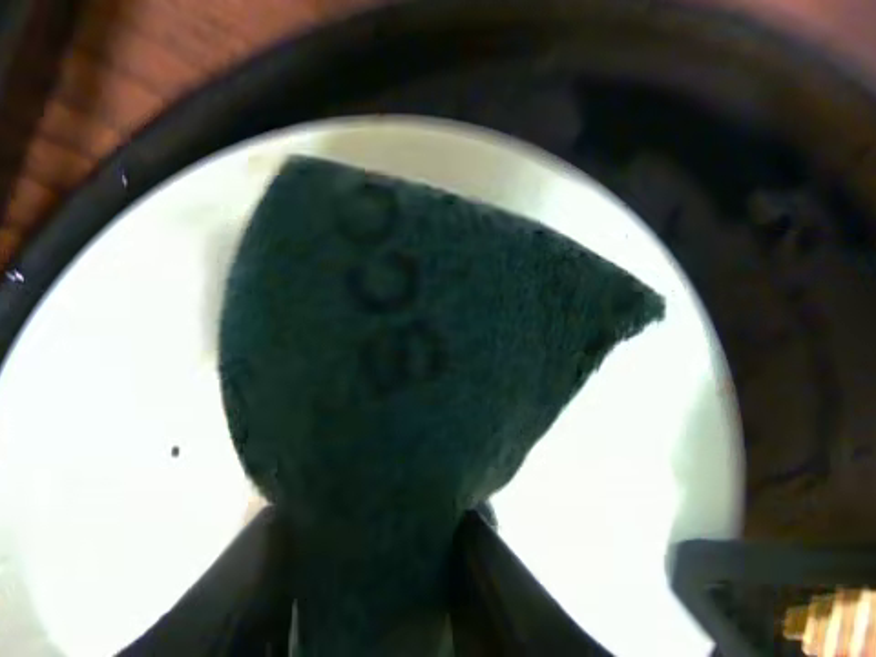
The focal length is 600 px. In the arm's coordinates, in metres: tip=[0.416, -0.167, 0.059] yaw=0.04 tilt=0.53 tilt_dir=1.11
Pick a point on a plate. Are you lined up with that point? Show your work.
Plate: at (112, 499)
Where the gripper would land: (363, 539)
Offset right in the picture ≈ -0.045 m
Offset up in the picture ≈ -0.005 m, ignoring height (the point only appears above the landing spot because of the viewpoint)
Picture right, in the arm's axes = (cos(yaw), sin(yaw)) = (cos(0.04), sin(0.04)) = (0.999, 0.040)
Picture up, in the arm's axes = (-sin(yaw), cos(yaw)) = (-0.040, 0.999)
Move = offset right · picture right + offset up · picture up = -0.045 · (0.999, 0.040) + (-0.005) · (-0.040, 0.999) = (-0.045, -0.007) m
Target = tip + move = (0.416, -0.167) + (-0.045, -0.007) = (0.371, -0.174) m
Distance to move = √((-0.045)² + (-0.007)²) = 0.046 m
Lined up (within 0.02 m)? 0.046 ≥ 0.02, so no
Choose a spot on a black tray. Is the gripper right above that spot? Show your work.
Black tray: at (785, 179)
Where the gripper would land: (363, 539)
Offset right in the picture ≈ 0.151 m
Offset up in the picture ≈ 0.083 m
Picture right, in the arm's axes = (cos(yaw), sin(yaw)) = (cos(0.04), sin(0.04)) = (0.999, 0.040)
Picture up, in the arm's axes = (-sin(yaw), cos(yaw)) = (-0.040, 0.999)
Move = offset right · picture right + offset up · picture up = 0.151 · (0.999, 0.040) + 0.083 · (-0.040, 0.999) = (0.148, 0.089) m
Target = tip + move = (0.416, -0.167) + (0.148, 0.089) = (0.564, -0.078) m
Distance to move = √(0.148² + 0.089²) = 0.173 m
Lined up (within 0.02 m)? 0.173 ≥ 0.02, so no
